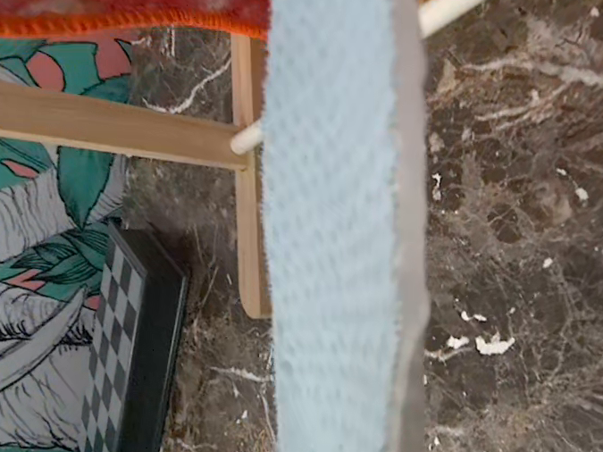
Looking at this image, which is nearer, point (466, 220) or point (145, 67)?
point (466, 220)

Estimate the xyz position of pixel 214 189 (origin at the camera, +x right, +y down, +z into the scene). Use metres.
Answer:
(-0.066, -0.026, 0.509)

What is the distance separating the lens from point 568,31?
227 millimetres

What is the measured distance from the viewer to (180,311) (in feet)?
1.792

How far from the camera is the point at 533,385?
23.1cm

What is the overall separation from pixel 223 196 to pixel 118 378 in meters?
0.197

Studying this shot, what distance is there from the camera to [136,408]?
0.553 meters

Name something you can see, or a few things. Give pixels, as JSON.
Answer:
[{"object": "grey-blue insole", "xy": [345, 152]}]

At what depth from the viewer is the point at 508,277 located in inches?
9.66

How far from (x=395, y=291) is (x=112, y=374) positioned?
547 mm

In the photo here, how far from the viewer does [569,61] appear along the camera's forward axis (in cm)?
22.6

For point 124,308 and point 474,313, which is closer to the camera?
point 474,313

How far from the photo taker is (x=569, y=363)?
8.53 inches

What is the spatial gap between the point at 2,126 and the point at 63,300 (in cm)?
42.1

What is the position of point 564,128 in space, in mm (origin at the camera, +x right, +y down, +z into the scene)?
(105, -36, 226)

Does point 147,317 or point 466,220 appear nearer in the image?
point 466,220

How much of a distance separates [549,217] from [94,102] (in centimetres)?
27.9

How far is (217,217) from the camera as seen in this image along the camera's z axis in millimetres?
502
